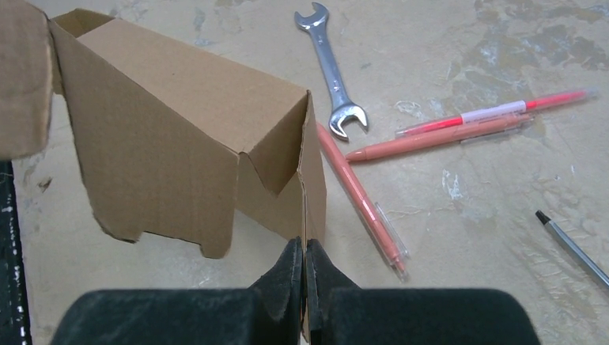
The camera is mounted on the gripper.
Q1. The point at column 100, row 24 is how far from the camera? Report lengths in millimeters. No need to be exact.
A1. 207 mm.

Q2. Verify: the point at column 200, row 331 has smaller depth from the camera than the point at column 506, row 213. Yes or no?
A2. Yes.

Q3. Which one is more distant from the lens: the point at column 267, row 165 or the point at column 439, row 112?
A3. The point at column 439, row 112.

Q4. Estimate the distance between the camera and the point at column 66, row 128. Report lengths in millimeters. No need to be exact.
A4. 384 mm.

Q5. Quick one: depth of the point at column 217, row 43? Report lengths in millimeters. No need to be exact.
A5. 384 mm.

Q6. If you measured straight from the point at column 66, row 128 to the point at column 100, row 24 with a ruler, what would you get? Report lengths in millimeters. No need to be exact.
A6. 231 mm.

